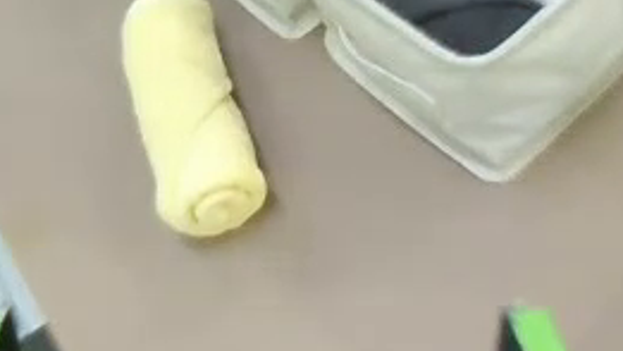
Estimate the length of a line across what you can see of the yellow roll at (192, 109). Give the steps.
Actual size ≈ 7.7 cm
Endpoints: (140, 126), (231, 98)
Size in pixels = √((231 − 140)² + (126 − 98)²) = 95 px
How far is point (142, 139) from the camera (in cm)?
77.2
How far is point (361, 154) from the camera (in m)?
0.680
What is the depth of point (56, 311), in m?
0.695
